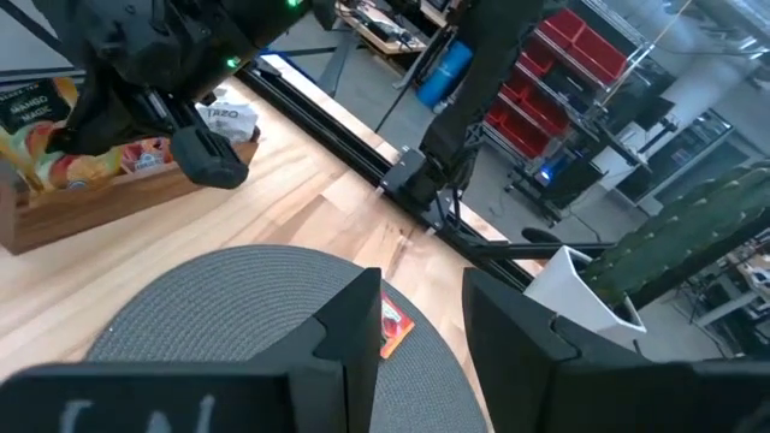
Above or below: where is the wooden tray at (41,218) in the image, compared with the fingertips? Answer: above
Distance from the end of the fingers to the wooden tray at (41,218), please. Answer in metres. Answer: 0.309 meters
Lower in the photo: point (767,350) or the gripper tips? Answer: point (767,350)
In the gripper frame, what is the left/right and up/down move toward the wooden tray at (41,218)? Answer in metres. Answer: left by 0.260 meters, down by 0.038 meters
